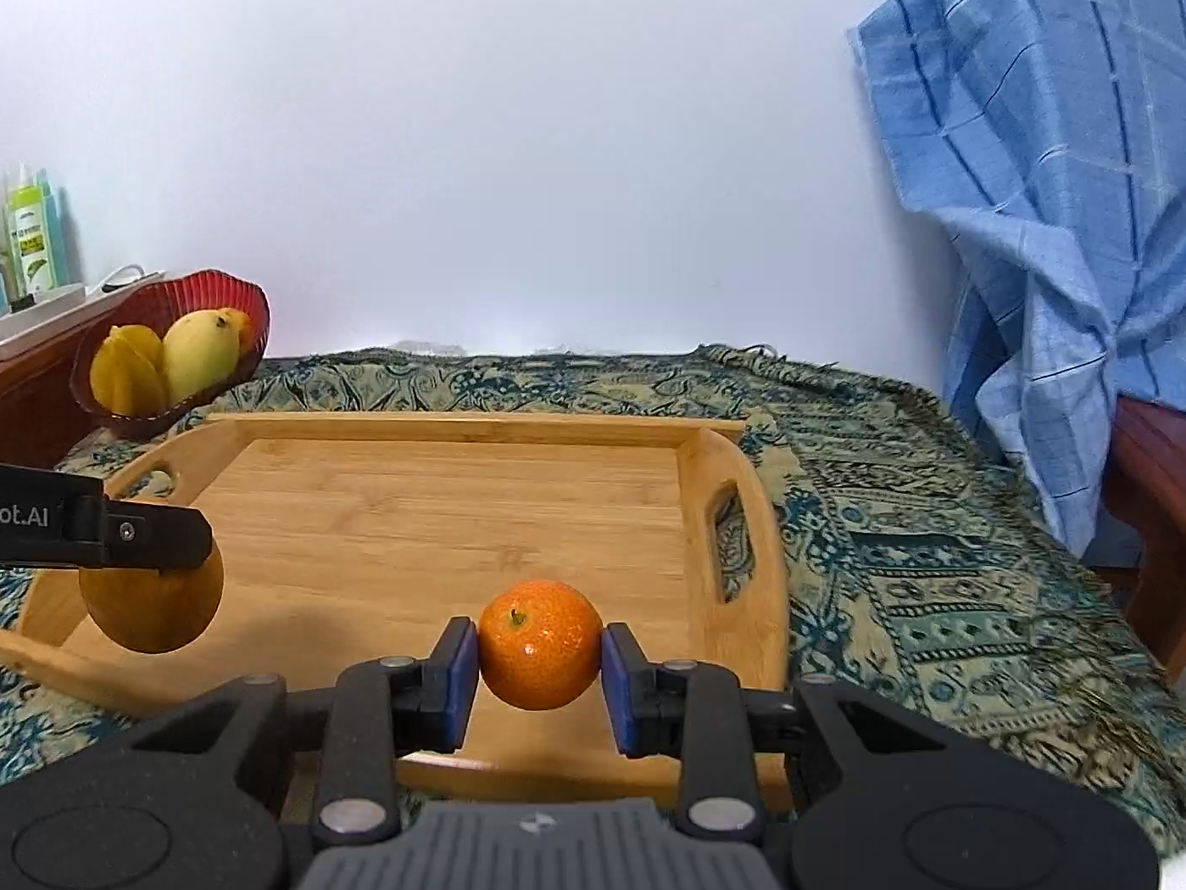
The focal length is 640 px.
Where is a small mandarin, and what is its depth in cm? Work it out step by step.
Pixel: (538, 643)
Endpoints: (540, 579), (540, 711)
Apparent span = 711 − 579 = 132 px
Actual span ≈ 3.2 cm
Depth = focal length × actual span / apparent span = 640 × 3.2 / 132 = 15.5 cm
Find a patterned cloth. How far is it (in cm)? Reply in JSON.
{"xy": [931, 550], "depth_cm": 30.8}
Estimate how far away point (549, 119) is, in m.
0.600
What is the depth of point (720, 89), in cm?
56.0
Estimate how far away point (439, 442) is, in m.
0.412
